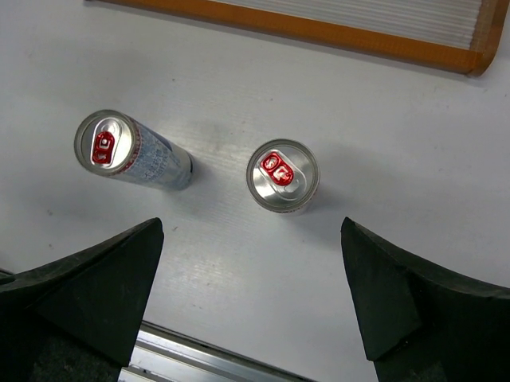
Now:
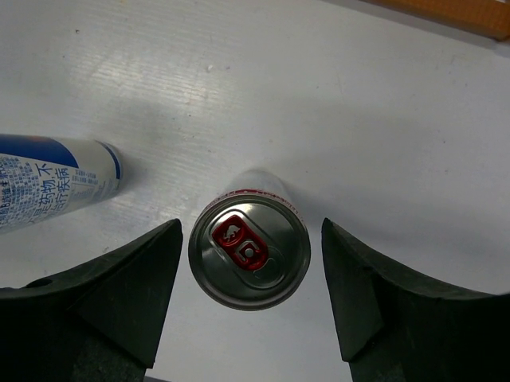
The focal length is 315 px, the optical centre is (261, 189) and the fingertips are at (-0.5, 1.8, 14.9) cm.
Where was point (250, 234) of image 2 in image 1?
[283, 163]
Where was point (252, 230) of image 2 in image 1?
[284, 161]
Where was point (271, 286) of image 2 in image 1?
[295, 196]
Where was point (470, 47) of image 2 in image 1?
[447, 80]
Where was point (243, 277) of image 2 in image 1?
[277, 189]
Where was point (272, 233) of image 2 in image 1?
[298, 164]
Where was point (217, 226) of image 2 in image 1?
[263, 159]
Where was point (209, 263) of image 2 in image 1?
[257, 183]
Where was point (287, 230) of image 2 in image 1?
[307, 163]
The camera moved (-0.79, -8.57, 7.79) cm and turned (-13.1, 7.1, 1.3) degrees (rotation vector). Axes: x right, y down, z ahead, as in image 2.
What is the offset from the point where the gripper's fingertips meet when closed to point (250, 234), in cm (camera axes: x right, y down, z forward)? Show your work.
In image 1: (283, 163)
Lens distortion: small
Without the rotation = (283, 163) rotated by (13.1, -7.1, -1.3) degrees = (242, 88)
Disparity in y = 88 - 234 = -146 px
Pixels from centre = 88 - 189 = -101 px
Depth = (focal length * move down - pixels from centre * move ahead) / disparity = (315 * (-8.57) - (-101) * 7.79) / (-146) = (-2699.55 - (-786.79)) / (-146) = -1912.76 / (-146) = 13.1 cm
Right of the camera = (x - centre x) * depth / focal length = (250 - 261) * 13.1 / 315 = -0.5 cm
Down from the camera = (y - centre y) * depth / focal length = (234 - 189) * 13.1 / 315 = 1.9 cm
Offset = (right, down, depth) - fingertips = (-0.5, 1.9, 13.1) - (-0.5, 1.8, 14.9) = (0.0, 0.1, -1.8) cm
Is that point where the fingertips would close? maybe
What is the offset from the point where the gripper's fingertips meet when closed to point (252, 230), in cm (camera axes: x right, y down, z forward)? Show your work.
In image 1: (284, 161)
Lens distortion: small
Without the rotation = (284, 161) rotated by (13.1, -7.1, -1.3) degrees = (243, 85)
Disparity in y = 85 - 230 = -145 px
Pixels from centre = 85 - 189 = -104 px
Depth = (focal length * move down - pixels from centre * move ahead) / disparity = (315 * (-8.57) - (-104) * 7.79) / (-145) = (-2699.55 - (-810.16)) / (-145) = -1889.39 / (-145) = 13.0 cm
Right of the camera = (x - centre x) * depth / focal length = (252 - 261) * 13.0 / 315 = -0.4 cm
Down from the camera = (y - centre y) * depth / focal length = (230 - 189) * 13.0 / 315 = 1.7 cm
Offset = (right, down, depth) - fingertips = (-0.4, 1.7, 13.0) - (-0.5, 1.8, 14.9) = (0.1, -0.1, -1.9) cm
Is that point where the fingertips would close? maybe
